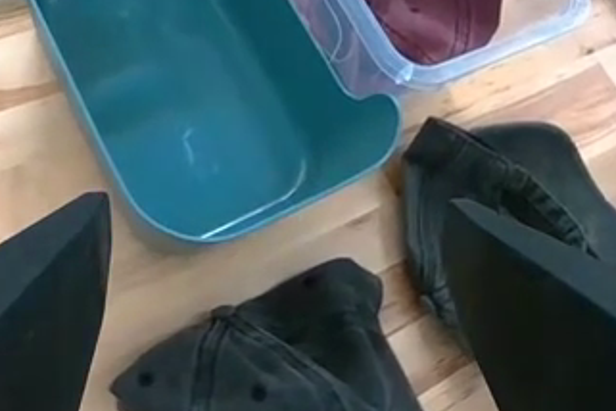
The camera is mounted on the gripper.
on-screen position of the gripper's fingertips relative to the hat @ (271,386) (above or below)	above
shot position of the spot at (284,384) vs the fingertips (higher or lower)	lower
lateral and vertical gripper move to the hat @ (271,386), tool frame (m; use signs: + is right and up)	(0.01, -0.21)
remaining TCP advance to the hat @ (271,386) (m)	0.18
